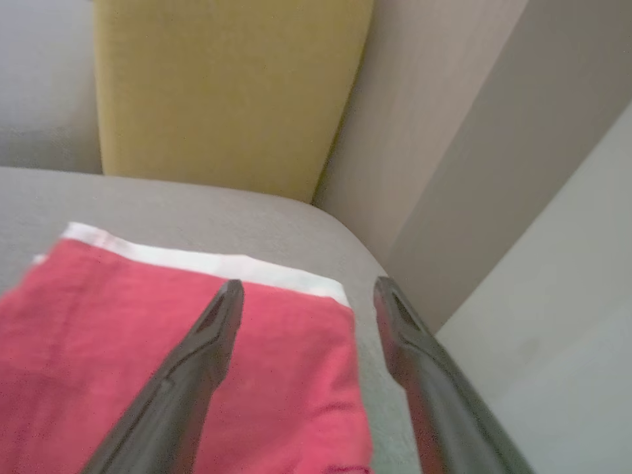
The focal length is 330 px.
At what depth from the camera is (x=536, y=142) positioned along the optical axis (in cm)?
36.3

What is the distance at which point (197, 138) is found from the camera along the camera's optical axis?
392 mm

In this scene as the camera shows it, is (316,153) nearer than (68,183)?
No

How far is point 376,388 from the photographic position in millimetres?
205

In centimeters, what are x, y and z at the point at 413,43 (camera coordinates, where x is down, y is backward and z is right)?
(-22.3, -39.3, 11.3)

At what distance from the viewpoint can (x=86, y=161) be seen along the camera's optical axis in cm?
44.2

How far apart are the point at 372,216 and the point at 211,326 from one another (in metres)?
0.38

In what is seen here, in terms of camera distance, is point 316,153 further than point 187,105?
Yes

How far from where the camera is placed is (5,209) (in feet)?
0.75

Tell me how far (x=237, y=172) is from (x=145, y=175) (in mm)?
116

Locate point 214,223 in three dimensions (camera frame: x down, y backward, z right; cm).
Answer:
(-1.3, -31.2, -9.8)

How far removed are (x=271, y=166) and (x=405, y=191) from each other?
7.04 inches

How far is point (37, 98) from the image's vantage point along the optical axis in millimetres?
455

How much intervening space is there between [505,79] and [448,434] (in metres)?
0.34

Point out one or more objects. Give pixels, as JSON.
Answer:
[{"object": "garment", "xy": [145, 342]}, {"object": "pale wall", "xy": [573, 231]}]

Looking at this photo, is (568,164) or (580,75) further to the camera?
(568,164)

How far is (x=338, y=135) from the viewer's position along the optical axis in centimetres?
50.6

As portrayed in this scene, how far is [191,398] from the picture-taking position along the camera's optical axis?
0.07m
